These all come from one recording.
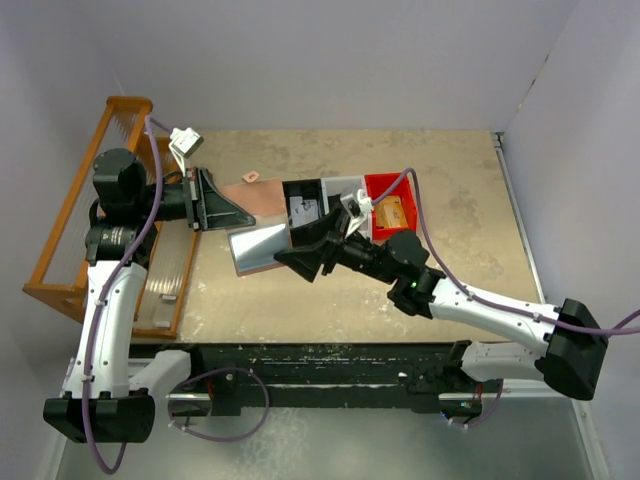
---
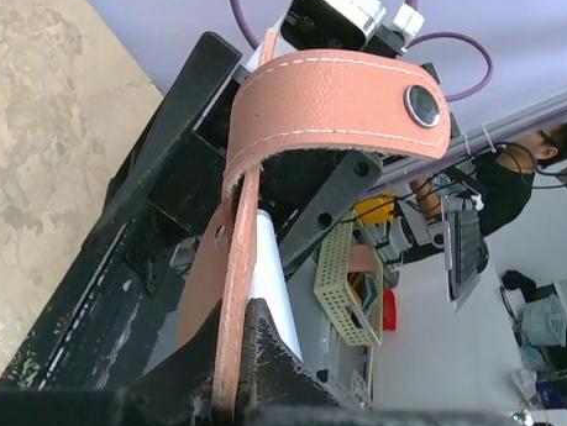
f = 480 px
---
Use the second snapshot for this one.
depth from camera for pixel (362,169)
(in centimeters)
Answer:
approximately 24.9 centimetres
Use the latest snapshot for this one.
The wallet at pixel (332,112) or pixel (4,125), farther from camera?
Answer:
pixel (4,125)
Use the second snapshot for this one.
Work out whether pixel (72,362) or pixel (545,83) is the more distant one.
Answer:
pixel (545,83)
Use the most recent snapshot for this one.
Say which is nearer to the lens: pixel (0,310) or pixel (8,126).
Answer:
pixel (0,310)
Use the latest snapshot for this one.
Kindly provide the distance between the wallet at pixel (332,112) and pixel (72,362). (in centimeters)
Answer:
approximately 53.0 centimetres
